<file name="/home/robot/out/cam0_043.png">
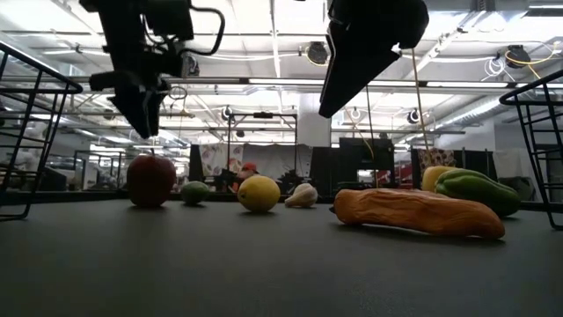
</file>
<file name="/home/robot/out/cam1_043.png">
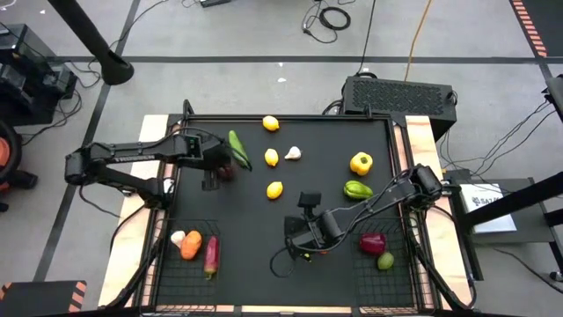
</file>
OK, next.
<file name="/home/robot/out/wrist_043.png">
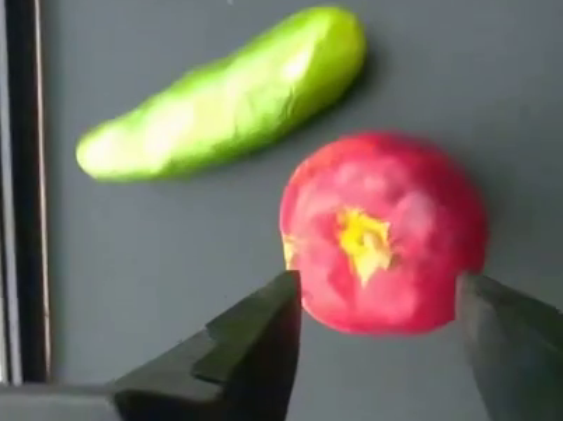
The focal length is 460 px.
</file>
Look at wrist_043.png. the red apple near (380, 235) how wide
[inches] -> 2.8 inches
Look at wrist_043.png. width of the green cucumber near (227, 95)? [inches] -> 1.7 inches
